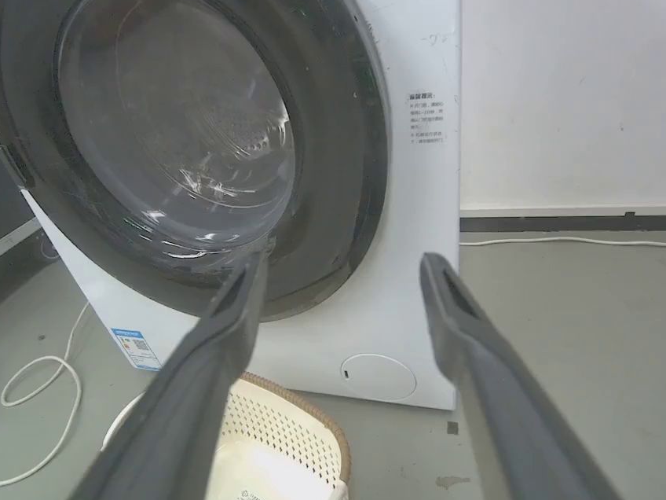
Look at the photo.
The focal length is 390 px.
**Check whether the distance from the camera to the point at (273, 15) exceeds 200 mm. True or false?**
true

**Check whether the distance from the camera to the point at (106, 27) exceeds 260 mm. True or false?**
true

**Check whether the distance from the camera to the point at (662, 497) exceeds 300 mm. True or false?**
true

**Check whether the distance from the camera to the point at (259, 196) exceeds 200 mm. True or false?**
true

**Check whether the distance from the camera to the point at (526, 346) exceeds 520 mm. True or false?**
true

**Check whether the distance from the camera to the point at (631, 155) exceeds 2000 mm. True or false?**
false

